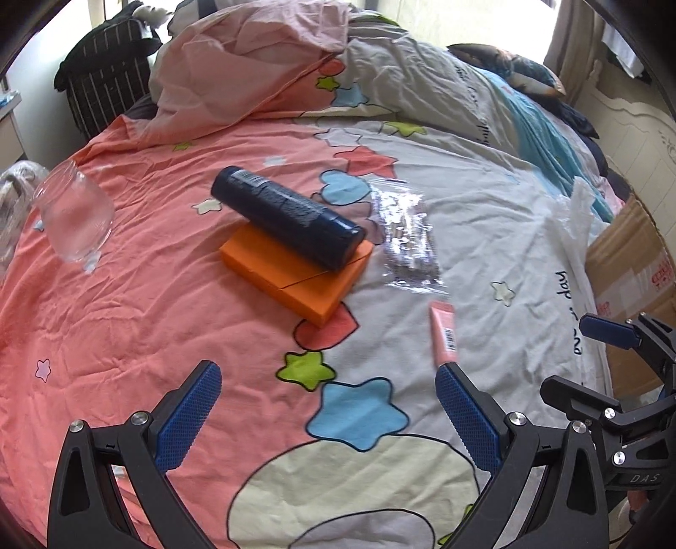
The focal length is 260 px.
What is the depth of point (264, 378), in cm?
16.8
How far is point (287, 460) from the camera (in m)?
0.14
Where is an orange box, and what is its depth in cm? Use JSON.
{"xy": [303, 286], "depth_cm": 18.0}
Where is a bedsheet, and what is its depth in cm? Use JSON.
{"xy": [327, 443], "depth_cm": 15.1}
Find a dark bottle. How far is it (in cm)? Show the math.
Pixel: (306, 225)
Edge pixels: (273, 236), (298, 193)
Size in pixels = √((298 - 273)² + (236 - 193)²) = 50 px
Real size ≈ 3.6 cm
Distance from the camera = focal length · real size / size in pixels = 260 · 3.6 / 50 = 18.7 cm
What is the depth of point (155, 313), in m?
0.18
